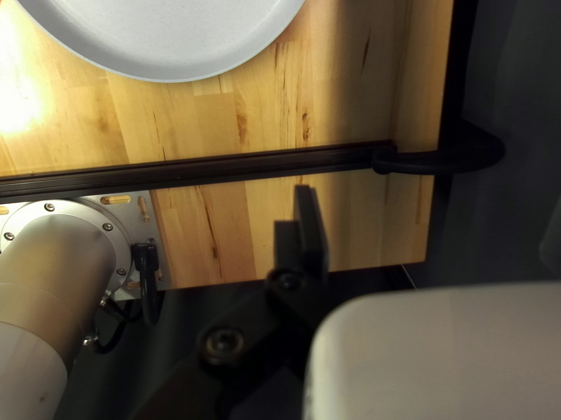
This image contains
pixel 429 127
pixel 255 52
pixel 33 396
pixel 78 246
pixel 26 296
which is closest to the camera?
pixel 33 396

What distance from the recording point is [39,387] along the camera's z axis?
0.837ft

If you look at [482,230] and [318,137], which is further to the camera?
[482,230]

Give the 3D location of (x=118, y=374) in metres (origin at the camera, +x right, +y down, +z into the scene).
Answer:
(-0.197, 0.200, 0.494)

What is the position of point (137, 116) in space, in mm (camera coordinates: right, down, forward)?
(-128, -84, 364)

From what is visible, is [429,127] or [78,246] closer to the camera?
[78,246]

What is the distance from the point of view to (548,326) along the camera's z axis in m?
0.072

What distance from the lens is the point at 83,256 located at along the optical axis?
35.2 centimetres

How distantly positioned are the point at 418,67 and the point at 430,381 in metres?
0.354

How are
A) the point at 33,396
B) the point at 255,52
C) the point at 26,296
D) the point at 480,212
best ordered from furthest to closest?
the point at 480,212 → the point at 255,52 → the point at 26,296 → the point at 33,396

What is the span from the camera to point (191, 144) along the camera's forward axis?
381mm

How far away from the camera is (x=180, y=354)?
0.521m

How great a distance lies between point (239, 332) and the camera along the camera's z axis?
94mm

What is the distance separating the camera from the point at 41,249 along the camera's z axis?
334mm

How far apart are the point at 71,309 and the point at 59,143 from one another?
0.510 feet

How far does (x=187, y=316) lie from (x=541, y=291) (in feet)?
1.595

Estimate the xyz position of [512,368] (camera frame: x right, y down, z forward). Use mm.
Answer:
(36, 24, 65)

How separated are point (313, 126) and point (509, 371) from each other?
1.102 ft

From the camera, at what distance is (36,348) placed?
26.7cm

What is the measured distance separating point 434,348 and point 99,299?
343 millimetres

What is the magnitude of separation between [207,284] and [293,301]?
14.83 inches

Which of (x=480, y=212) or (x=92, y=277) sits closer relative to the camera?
(x=92, y=277)

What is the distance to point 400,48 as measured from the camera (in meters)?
0.360
